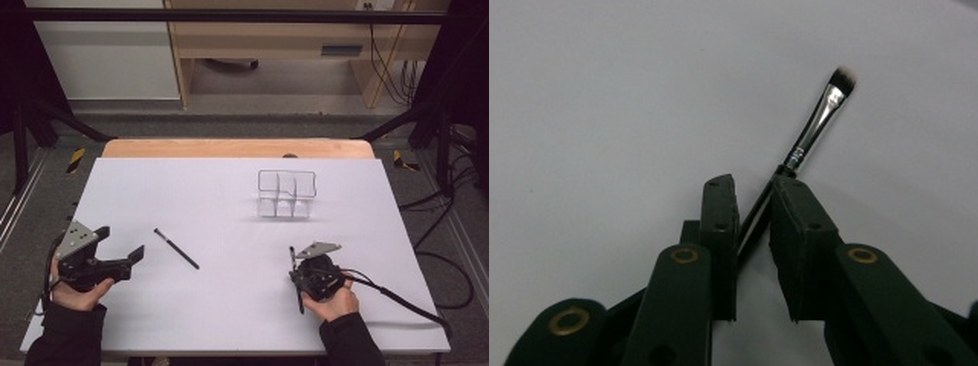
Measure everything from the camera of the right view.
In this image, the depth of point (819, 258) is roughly 7.3 cm.
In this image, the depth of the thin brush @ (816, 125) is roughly 12.8 cm.
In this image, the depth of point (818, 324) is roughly 10.5 cm.
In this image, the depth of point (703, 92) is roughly 13.2 cm.
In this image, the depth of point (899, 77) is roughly 13.6 cm.
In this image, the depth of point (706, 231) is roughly 7.4 cm.
